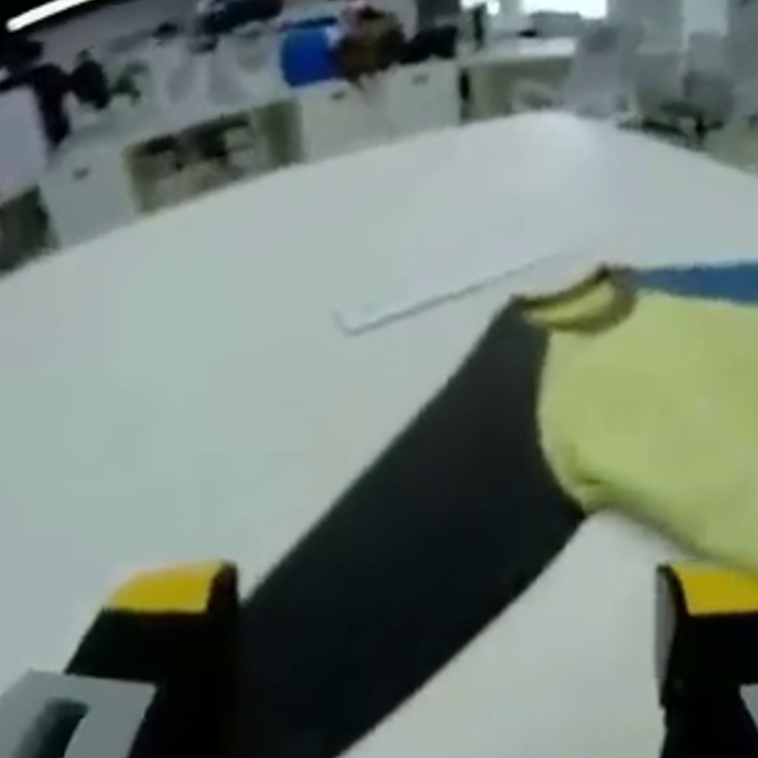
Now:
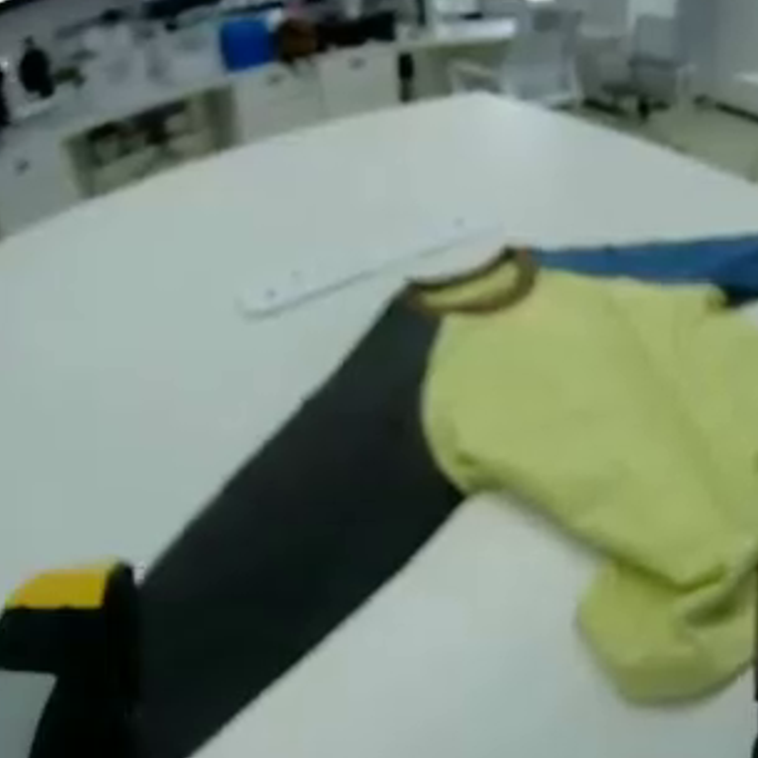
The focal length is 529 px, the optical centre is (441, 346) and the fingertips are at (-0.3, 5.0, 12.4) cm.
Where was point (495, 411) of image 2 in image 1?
[611, 428]
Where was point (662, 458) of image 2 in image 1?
out of view
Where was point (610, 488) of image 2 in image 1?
[723, 506]
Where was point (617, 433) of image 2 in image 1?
[726, 451]
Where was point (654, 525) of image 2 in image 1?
out of view
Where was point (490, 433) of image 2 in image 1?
[608, 450]
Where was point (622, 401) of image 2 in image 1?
[728, 420]
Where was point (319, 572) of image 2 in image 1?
[441, 591]
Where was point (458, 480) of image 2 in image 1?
[579, 498]
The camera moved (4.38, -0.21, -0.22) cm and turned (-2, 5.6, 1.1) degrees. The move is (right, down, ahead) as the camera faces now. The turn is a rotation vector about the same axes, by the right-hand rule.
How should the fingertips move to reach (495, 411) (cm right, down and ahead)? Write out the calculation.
In image 1: (611, 428)
Lens distortion: too large to triangulate
Estimated depth ≈ 35.9 cm
Right of the camera = (x − centre x) × depth ÷ focal length = (495 − 441) × 35.9 ÷ 529 = 3.7 cm
Down from the camera = (y − centre y) × depth ÷ focal length = (411 − 346) × 35.9 ÷ 529 = 4.4 cm
Offset = (right, down, depth) − fingertips = (3.7, 4.4, 35.9) − (-0.3, 5.0, 12.4) = (4.0, -0.6, 23.5) cm
Between the fingers? no
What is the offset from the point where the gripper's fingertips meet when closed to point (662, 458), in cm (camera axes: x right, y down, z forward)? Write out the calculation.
In image 1: out of view, so can't triangulate
Estimated depth ≈ 30.3 cm
Right of the camera ≈ 13.7 cm
Down from the camera ≈ 7.0 cm
Offset = (right, down, depth) − fingertips = (13.7, 7.0, 30.3) − (-0.3, 5.0, 12.4) = (14.0, 2.0, 17.9) cm
Between the fingers? no
